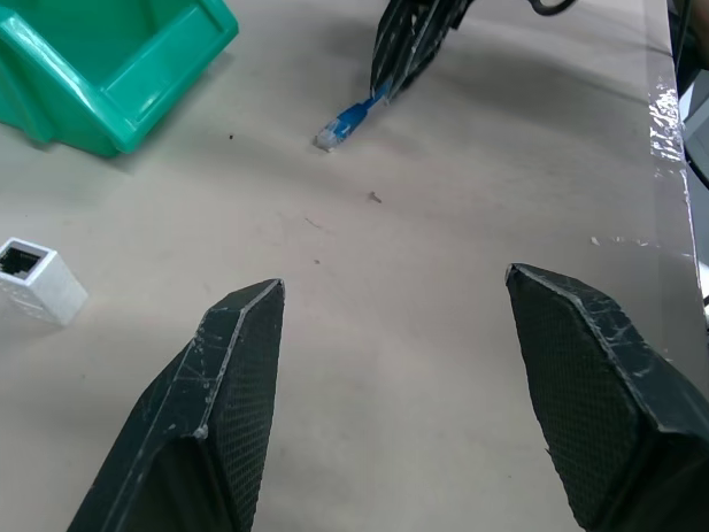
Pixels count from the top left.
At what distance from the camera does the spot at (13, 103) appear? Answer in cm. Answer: 21.2 centimeters.
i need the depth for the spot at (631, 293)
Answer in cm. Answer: 21.5 centimeters.
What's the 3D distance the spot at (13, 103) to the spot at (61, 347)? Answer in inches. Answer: 5.0 inches.
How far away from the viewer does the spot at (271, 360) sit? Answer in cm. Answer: 9.1 centimeters.
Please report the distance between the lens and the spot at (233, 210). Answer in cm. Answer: 21.7 centimeters.
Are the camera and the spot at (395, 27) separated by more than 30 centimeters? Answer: No.
